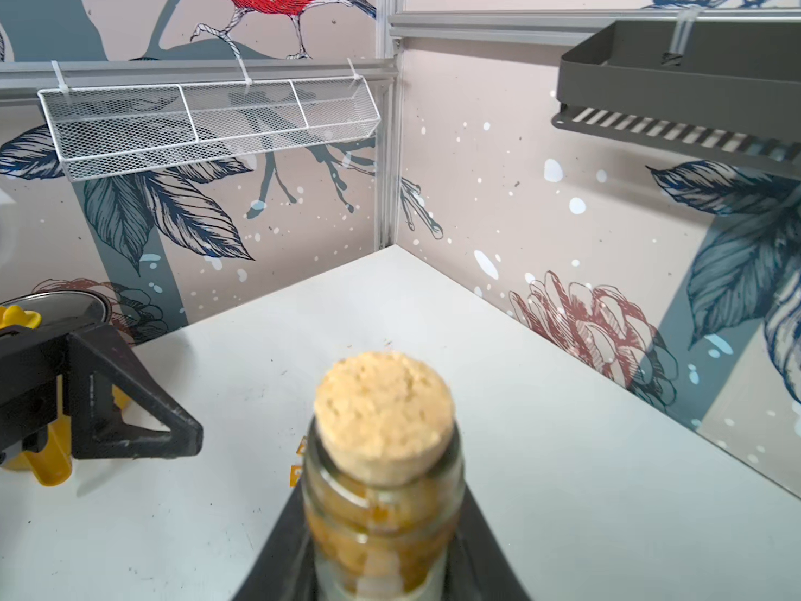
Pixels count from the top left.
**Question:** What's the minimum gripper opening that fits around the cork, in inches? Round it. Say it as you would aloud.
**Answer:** One inch.

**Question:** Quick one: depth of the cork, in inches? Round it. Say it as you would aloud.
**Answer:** Two inches.

